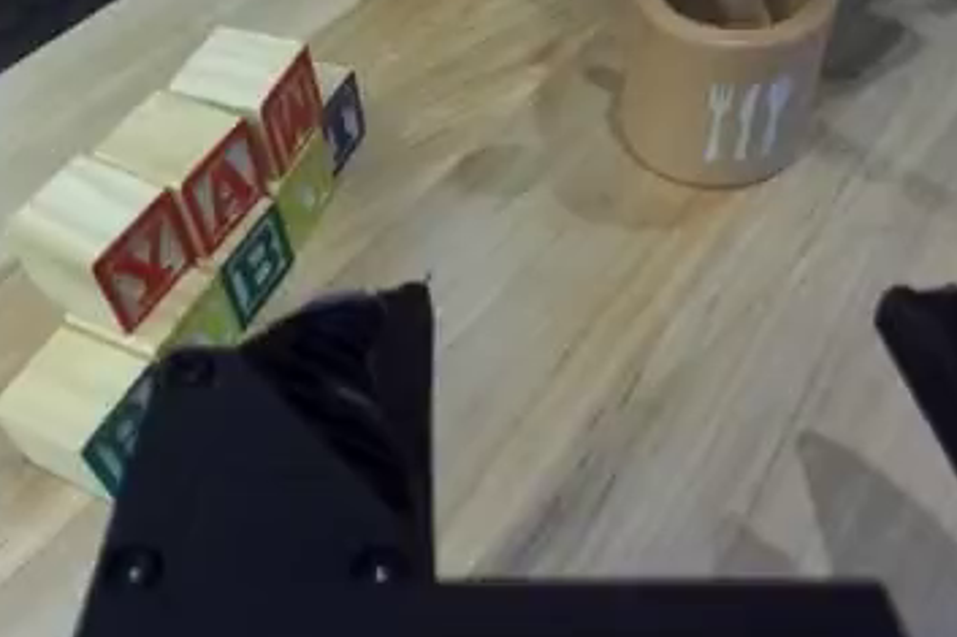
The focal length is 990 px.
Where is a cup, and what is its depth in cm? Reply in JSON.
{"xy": [717, 104], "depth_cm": 29.1}
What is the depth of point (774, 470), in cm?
25.2
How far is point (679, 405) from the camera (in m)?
0.27
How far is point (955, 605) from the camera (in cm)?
22.6
